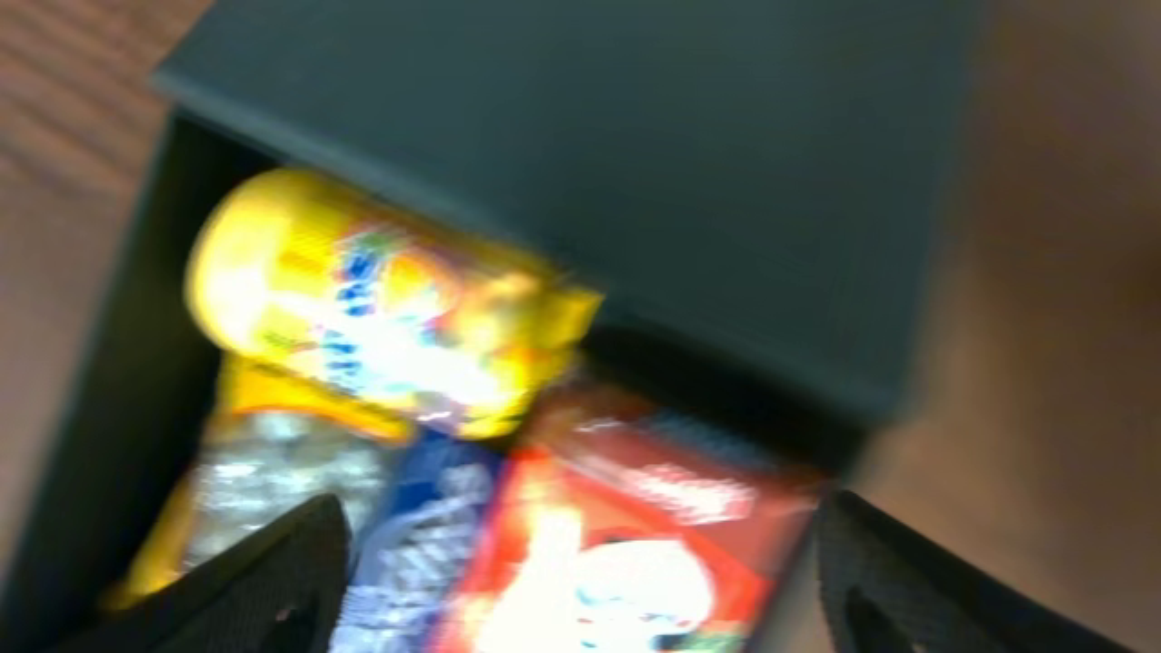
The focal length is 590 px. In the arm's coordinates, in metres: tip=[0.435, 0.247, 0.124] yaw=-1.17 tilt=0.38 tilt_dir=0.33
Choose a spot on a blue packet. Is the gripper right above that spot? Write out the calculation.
Blue packet: at (421, 534)
Spot straight below the gripper: (569, 453)
Gap right in the picture ~ -0.042 m
Gap up in the picture ~ -0.031 m
Picture right, in the arm's axes = (cos(yaw), sin(yaw)) = (cos(-1.17), sin(-1.17)) = (0.390, -0.921)
Picture up, in the arm's axes = (-sin(yaw), cos(yaw)) = (0.921, 0.390)
Move = gap right * picture right + gap up * picture up = -0.042 * (0.390, -0.921) + (-0.031) * (0.921, 0.390) = (-0.045, 0.027) m
Target = tip + move = (0.435, 0.247) + (-0.045, 0.027) = (0.390, 0.274) m
Length of the move = sqrt((-0.045)**2 + 0.027**2) = 0.052 m
Lined up (within 0.02 m)? 0.052 >= 0.02, so no
